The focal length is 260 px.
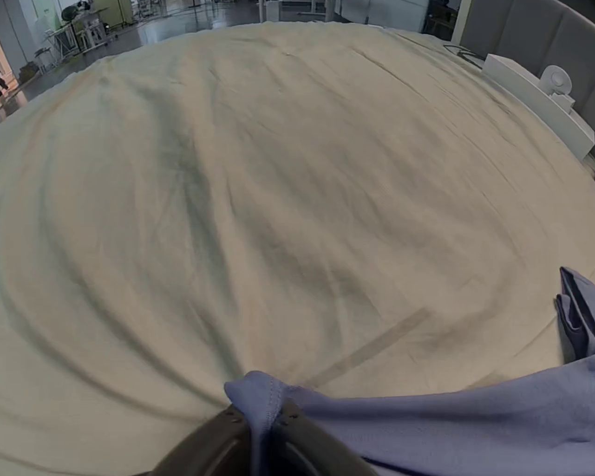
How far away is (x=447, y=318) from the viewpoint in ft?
0.377

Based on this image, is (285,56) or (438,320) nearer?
(438,320)

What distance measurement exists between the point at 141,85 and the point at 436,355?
40.0cm

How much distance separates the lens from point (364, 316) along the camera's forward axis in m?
0.113

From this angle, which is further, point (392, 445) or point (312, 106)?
point (312, 106)

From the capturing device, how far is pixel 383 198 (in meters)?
0.158

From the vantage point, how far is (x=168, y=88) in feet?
0.825

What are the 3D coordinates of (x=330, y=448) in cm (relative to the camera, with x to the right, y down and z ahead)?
(1.1, 6.1, 6.0)

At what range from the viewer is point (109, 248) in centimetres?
12.5

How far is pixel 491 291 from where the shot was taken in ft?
0.415

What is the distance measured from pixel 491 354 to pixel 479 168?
163 mm

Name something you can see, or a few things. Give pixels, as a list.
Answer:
- shirt (503, 451)

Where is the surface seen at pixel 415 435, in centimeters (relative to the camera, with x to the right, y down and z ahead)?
(5.6, 8.5, 8.8)

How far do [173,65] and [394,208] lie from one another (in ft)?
1.205

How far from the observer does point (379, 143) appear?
194mm

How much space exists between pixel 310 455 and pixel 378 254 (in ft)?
0.329

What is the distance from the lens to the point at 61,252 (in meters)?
0.121

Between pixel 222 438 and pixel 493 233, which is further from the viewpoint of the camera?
pixel 493 233
